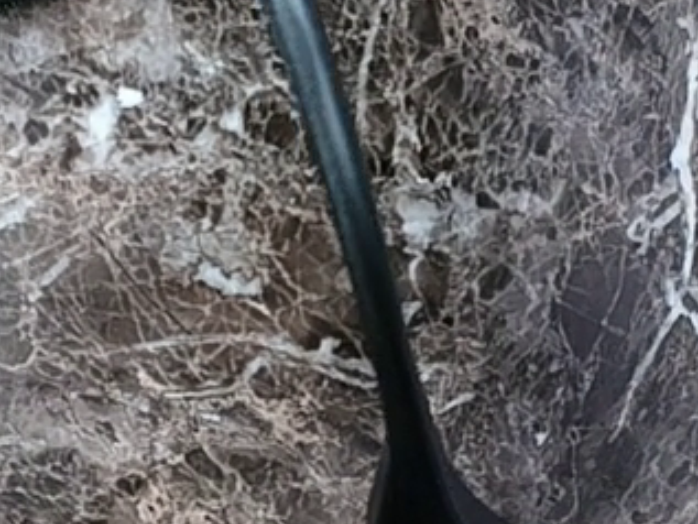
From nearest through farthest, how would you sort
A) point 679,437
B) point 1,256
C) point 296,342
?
point 1,256
point 296,342
point 679,437

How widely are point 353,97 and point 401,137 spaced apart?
0.016m

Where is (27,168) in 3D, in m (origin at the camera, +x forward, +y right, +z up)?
(0.161, -0.074, 0.021)

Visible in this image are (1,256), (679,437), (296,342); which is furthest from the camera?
(679,437)

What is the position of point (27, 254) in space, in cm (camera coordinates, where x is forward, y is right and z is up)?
(16.5, -7.5, 0.1)

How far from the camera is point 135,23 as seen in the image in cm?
16.0

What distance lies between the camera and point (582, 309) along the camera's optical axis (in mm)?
207

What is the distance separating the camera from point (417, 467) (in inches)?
3.39

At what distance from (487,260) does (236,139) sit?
2.85 inches

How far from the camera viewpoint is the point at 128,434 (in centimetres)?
18.1

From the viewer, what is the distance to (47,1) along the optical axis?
15.4 cm

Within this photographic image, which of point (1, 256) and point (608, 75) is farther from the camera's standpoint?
point (608, 75)

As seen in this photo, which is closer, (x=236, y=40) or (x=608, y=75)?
(x=236, y=40)

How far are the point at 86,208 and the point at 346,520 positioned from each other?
0.109 meters

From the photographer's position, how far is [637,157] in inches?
7.90

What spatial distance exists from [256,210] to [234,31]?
1.65 inches

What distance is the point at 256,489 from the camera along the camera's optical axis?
0.193m

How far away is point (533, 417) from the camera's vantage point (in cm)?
21.0

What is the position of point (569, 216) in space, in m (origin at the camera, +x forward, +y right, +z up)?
(0.199, 0.060, 0.012)

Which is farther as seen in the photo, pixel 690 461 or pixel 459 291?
pixel 690 461

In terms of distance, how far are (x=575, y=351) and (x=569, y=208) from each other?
42 mm

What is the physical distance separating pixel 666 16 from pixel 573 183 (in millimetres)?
57

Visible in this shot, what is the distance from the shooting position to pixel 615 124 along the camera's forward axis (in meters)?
0.197
